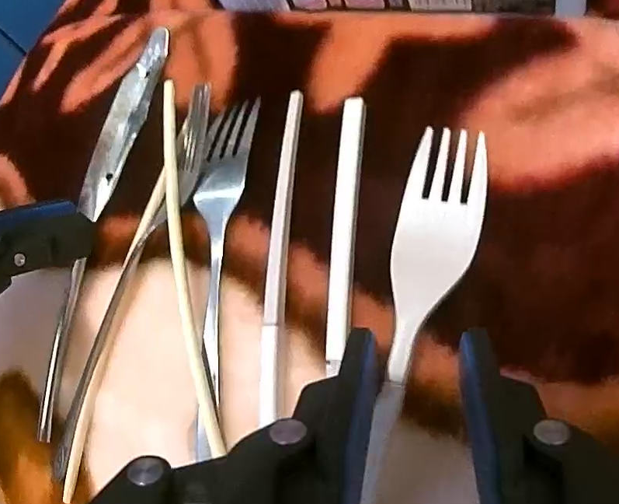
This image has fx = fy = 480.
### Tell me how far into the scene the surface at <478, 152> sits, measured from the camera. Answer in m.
0.141 m

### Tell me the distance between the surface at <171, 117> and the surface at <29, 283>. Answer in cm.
12.1 cm

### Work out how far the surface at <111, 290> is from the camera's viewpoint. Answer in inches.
7.6 in

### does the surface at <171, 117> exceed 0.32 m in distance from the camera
no

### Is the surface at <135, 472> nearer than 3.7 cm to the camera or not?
no

